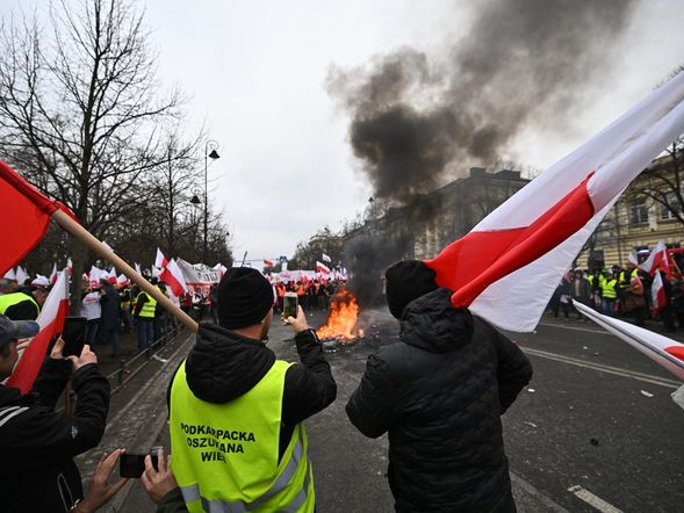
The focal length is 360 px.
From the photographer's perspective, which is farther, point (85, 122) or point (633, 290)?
point (633, 290)

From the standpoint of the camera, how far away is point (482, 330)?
6.68 feet

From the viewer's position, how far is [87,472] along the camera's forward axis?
13.3ft

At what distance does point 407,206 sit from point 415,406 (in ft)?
71.9

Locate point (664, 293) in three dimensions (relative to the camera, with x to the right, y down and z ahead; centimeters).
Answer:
(1004, 114, 1129)

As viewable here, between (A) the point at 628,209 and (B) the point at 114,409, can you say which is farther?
(A) the point at 628,209

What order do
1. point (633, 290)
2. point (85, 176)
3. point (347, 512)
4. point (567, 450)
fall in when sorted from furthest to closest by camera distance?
point (633, 290), point (85, 176), point (567, 450), point (347, 512)

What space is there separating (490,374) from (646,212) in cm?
4010

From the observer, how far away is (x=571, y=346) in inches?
387

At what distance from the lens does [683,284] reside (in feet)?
36.3

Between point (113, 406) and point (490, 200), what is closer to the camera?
point (113, 406)

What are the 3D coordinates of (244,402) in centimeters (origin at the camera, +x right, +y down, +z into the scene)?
(-40, 60, 148)

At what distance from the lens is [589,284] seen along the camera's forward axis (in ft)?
60.8

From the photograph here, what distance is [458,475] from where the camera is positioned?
177 centimetres

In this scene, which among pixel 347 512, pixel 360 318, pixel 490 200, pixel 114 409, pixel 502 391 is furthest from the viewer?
pixel 490 200

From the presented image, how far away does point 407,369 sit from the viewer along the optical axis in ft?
5.82

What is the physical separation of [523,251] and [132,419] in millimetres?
6244

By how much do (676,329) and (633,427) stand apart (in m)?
10.1

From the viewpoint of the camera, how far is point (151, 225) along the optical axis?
1277 centimetres

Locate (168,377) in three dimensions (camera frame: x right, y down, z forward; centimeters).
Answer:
(-384, 270, 798)

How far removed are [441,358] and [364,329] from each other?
12368 millimetres

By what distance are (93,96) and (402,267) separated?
9.07 m

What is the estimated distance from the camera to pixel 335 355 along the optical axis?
33.2 ft
